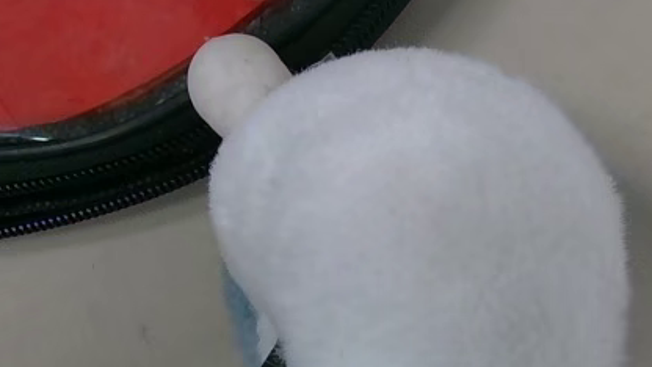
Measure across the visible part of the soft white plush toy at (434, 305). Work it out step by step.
Real size ≈ 3.7 cm
Opposite edges: (282, 354), (623, 246)
Apparent size = sqrt((623 - 282)^2 + (354 - 246)^2) = 358 px
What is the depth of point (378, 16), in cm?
12.1
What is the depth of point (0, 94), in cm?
12.8
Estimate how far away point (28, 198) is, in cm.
12.4
